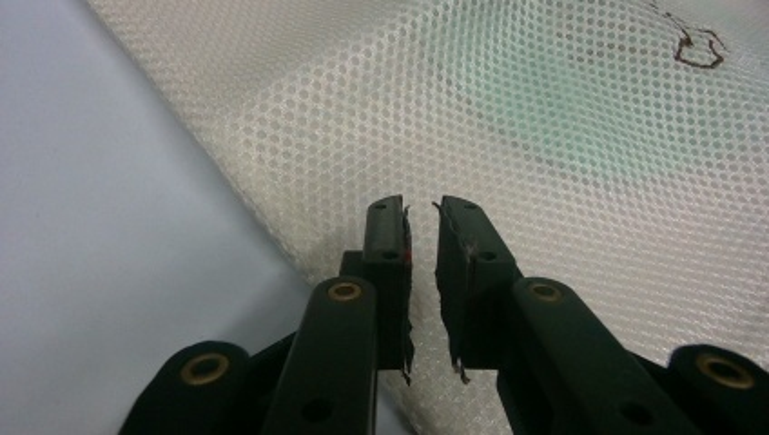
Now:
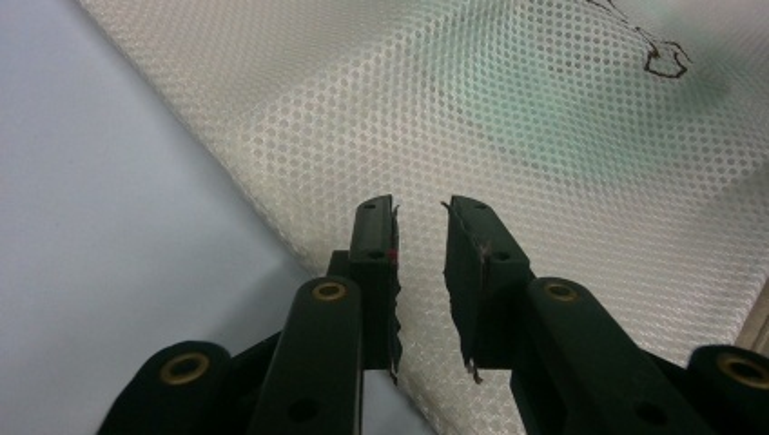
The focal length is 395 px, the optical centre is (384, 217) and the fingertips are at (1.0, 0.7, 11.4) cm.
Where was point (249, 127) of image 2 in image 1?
[239, 116]
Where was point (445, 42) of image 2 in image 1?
[454, 27]
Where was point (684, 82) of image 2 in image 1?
[720, 73]
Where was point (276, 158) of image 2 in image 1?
[267, 149]
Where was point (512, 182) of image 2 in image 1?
[524, 179]
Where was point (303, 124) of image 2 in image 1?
[297, 112]
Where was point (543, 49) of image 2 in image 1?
[562, 36]
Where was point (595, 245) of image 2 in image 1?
[615, 250]
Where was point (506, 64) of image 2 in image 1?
[521, 52]
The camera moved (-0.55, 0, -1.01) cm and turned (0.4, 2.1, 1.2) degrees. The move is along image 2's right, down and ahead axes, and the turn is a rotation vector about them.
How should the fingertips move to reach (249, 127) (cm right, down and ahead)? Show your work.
Same point in image 1: (239, 116)
Lens distortion: small
Without the rotation = (239, 116) rotated by (-0.4, -2.1, -1.2) degrees = (221, 121)
Parallax in x = 221 - 249 = -28 px
Pixels from centre = 221 - 384 = -163 px
Depth = (focal length · move right - pixels from centre · move ahead) / parallax = (395 · (-0.55) - (-163) · (-1.01)) / (-28) = (-217.25 - 164.63) / (-28) = -381.88 / (-28) = 13.6 cm
Right of the camera = (x - centre x) · depth / focal length = (249 - 384) · 13.6 / 395 = -4.6 cm
Down from the camera = (y - centre y) · depth / focal length = (127 - 217) · 13.6 / 395 = -3.1 cm
From the fingertips = (right, down, depth) - fingertips = (-4.6, -3.1, 13.6) - (1.0, 0.7, 11.4) = (-5.6, -3.8, 2.2) cm
Between the fingers? no
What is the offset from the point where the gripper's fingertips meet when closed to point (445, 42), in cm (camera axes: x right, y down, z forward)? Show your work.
Same point in image 1: (454, 27)
Lens distortion: small
Without the rotation = (454, 27) rotated by (-0.4, -2.1, -1.2) degrees = (435, 30)
Parallax in y = 30 - 42 = -12 px
Pixels from centre = 30 - 217 = -187 px
Depth = (focal length · move down - pixels from centre · move ahead) / parallax = (395 · 0 - (-187) · (-1.01)) / (-12) = (0 - 188.87) / (-12) = -188.87 / (-12) = 15.7 cm
Right of the camera = (x - centre x) · depth / focal length = (445 - 384) · 15.7 / 395 = 2.4 cm
Down from the camera = (y - centre y) · depth / focal length = (42 - 217) · 15.7 / 395 = -7.0 cm
From the fingertips = (right, down, depth) - fingertips = (2.4, -7.0, 15.7) - (1.0, 0.7, 11.4) = (1.4, -7.7, 4.3) cm
Between the fingers? no
